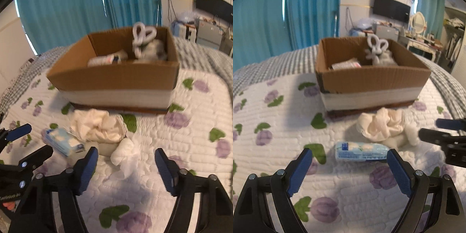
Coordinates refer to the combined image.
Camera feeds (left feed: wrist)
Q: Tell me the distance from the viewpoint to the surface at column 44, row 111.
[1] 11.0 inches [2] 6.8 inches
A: 1
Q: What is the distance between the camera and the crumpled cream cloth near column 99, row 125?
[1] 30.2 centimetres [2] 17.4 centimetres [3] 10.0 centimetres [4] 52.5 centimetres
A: 2
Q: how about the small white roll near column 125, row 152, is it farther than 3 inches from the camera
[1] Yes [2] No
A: 1
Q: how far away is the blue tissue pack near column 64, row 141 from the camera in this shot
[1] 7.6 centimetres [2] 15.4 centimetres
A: 2
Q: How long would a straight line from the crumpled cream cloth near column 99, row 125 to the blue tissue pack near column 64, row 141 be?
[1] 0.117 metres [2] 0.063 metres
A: 2
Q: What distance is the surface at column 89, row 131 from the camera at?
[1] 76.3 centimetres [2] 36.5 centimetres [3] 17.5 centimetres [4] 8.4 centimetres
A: 3
